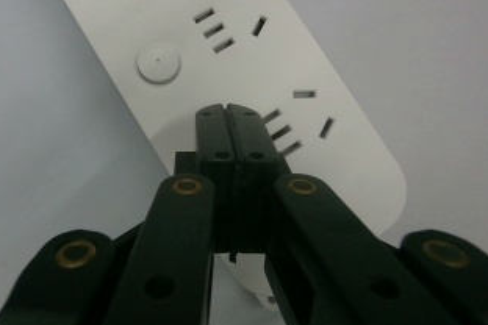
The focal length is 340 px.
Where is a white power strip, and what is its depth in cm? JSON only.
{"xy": [277, 63], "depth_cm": 11.7}
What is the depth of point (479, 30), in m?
0.152
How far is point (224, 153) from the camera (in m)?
0.083
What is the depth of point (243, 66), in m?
0.117
